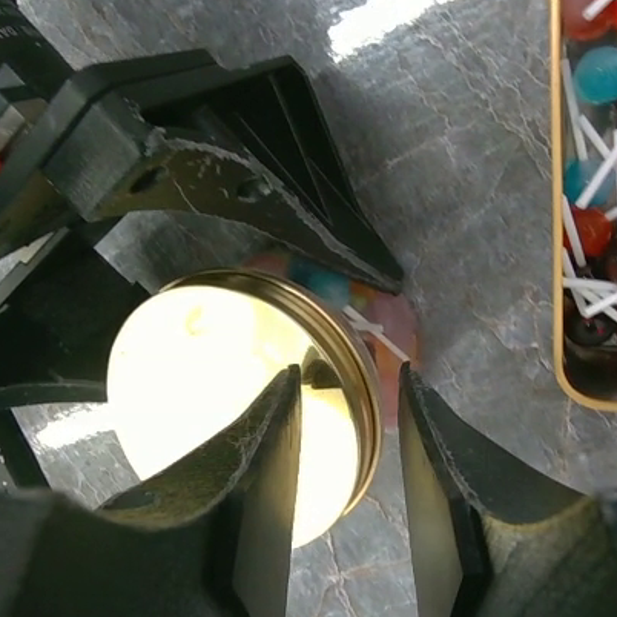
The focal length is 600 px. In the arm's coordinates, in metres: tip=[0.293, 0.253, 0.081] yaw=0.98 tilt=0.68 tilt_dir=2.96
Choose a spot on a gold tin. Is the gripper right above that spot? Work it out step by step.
Gold tin: at (195, 355)
Spot straight below the gripper: (357, 378)
Error right in the image ≈ -0.046 m
Error up in the image ≈ 0.003 m
Image right, in the arm's axes = (cos(yaw), sin(yaw)) = (cos(0.98), sin(0.98)) = (0.557, 0.830)
Image up, in the arm's axes = (-sin(yaw), cos(yaw)) = (-0.830, 0.557)
Move = error right × image right + error up × image up = -0.046 × (0.557, 0.830) + 0.003 × (-0.830, 0.557) = (-0.028, -0.037) m
New position = tip + move = (0.293, 0.253) + (-0.028, -0.037) = (0.265, 0.216) m
Length of the move = √((-0.028)² + (-0.037)²) = 0.046 m
Lined up (within 0.02 m)? 0.046 ≥ 0.02, so no
